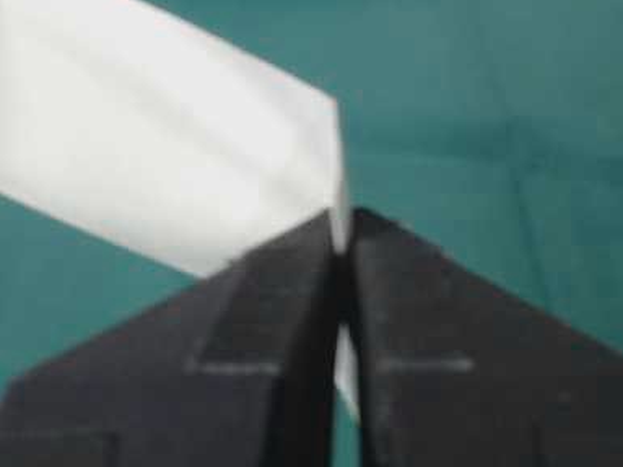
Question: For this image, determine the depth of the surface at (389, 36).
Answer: Approximately 49.3 cm.

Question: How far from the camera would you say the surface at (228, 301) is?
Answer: Approximately 11.0 cm.

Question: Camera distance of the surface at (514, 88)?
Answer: Approximately 47.3 cm.

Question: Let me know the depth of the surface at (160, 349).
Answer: Approximately 9.5 cm.

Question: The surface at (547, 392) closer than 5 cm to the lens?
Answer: No.

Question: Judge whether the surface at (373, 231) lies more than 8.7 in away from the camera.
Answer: No.

